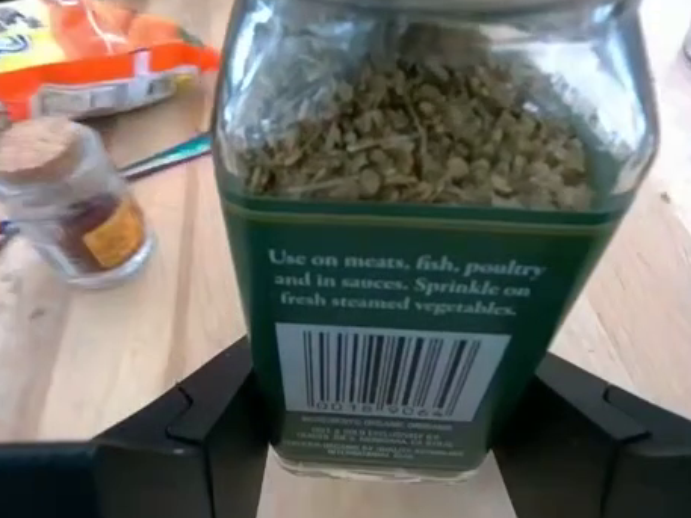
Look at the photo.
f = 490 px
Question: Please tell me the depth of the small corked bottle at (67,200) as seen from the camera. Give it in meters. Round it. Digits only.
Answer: 0.16

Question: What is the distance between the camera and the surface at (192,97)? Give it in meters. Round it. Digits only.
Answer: 0.26

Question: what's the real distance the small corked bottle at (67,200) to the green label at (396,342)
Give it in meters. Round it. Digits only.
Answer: 0.14

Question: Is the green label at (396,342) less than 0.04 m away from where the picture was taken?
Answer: no

